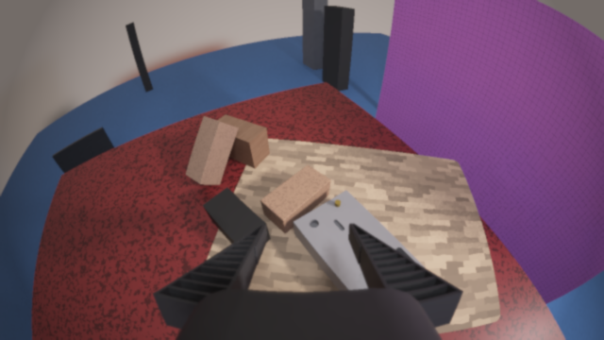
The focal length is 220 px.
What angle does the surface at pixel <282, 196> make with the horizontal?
0 degrees.
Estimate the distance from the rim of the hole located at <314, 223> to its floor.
0.01 meters.
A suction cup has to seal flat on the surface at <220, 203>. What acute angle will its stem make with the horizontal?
90 degrees.
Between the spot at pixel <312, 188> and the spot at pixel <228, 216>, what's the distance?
0.12 meters.
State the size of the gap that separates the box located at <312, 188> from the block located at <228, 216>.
0.02 meters.
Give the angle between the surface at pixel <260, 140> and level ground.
89 degrees.
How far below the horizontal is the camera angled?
46 degrees.
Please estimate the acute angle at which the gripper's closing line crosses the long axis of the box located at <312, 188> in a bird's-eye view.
47 degrees.
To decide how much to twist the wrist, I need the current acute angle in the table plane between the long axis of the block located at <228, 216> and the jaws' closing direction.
42 degrees.
